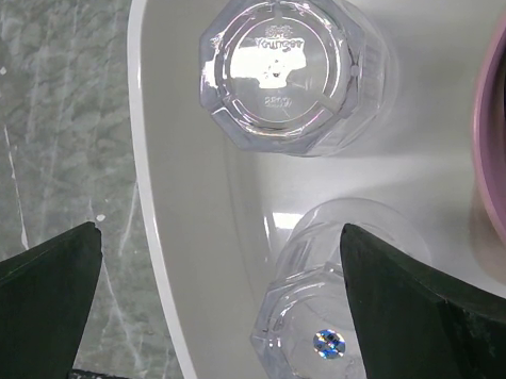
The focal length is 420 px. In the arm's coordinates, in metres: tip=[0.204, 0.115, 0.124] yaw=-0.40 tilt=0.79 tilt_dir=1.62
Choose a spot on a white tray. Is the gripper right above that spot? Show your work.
White tray: pixel (152, 141)
Where the gripper would land: (304, 180)
Gap right in the picture: about -0.054 m
Gap up in the picture: about 0.027 m
Picture right, in the arm's axes = (cos(yaw), sin(yaw)) = (cos(-0.40), sin(-0.40)) = (0.921, -0.389)
Picture up, in the arm's axes = (-sin(yaw), cos(yaw)) = (0.389, 0.921)
Move = gap right * picture right + gap up * picture up = -0.054 * (0.921, -0.389) + 0.027 * (0.389, 0.921) = (-0.039, 0.046) m
Target = tip + move = (0.204, 0.115) + (-0.039, 0.046) = (0.165, 0.161) m
Distance to move = sqrt((-0.039)^2 + 0.046^2) = 0.060 m
Lined up (within 0.02 m)? 0.060 >= 0.02, so no
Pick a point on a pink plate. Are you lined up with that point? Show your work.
Pink plate: pixel (491, 151)
Where the gripper would land: (304, 180)
Gap right in the picture: about 0.092 m
Gap up in the picture: about 0.025 m
Picture right, in the arm's axes = (cos(yaw), sin(yaw)) = (cos(-0.40), sin(-0.40)) = (0.921, -0.389)
Picture up, in the arm's axes = (-sin(yaw), cos(yaw)) = (0.389, 0.921)
Move = gap right * picture right + gap up * picture up = 0.092 * (0.921, -0.389) + 0.025 * (0.389, 0.921) = (0.094, -0.013) m
Target = tip + move = (0.204, 0.115) + (0.094, -0.013) = (0.298, 0.102) m
Distance to move = sqrt(0.094^2 + (-0.013)^2) = 0.095 m
Lined up (within 0.02 m)? 0.095 >= 0.02, so no
